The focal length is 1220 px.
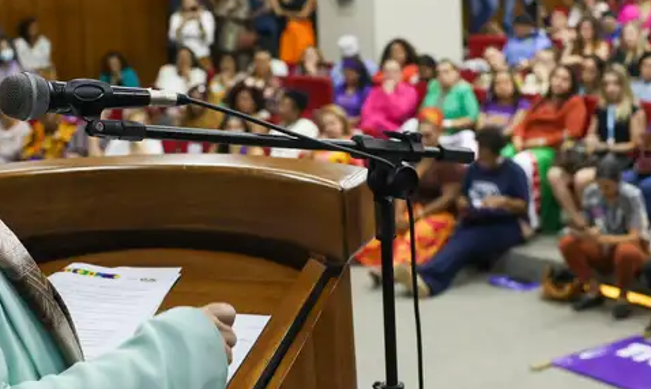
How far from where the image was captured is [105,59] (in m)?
9.65

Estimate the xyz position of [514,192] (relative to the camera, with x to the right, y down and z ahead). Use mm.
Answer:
(906, -10, 5843)

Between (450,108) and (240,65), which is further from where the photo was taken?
(240,65)

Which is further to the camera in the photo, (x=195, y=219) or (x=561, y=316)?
(x=561, y=316)

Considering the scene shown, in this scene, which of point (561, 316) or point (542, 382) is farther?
point (561, 316)

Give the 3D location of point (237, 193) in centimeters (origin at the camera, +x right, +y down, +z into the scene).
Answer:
(-11, 0, 156)

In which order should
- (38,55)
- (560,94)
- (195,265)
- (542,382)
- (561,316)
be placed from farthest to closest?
(38,55) > (560,94) > (561,316) > (542,382) > (195,265)

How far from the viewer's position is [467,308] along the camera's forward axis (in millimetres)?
5407

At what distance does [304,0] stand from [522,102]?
3.20 m

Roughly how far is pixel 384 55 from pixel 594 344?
373 cm

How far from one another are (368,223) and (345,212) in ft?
0.23

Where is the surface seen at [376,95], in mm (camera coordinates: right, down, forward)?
(316, -610, 7514)

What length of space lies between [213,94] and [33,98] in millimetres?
7129

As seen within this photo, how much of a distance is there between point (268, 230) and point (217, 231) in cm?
9

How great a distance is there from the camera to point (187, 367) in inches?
39.5

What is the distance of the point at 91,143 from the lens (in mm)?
7623

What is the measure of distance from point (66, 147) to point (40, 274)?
6939 mm

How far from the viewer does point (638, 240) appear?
517cm

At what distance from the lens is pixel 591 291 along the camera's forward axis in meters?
5.27

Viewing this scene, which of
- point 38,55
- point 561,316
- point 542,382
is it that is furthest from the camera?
point 38,55

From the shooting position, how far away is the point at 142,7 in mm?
10495

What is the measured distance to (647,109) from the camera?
20.9 ft

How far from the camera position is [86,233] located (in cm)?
163
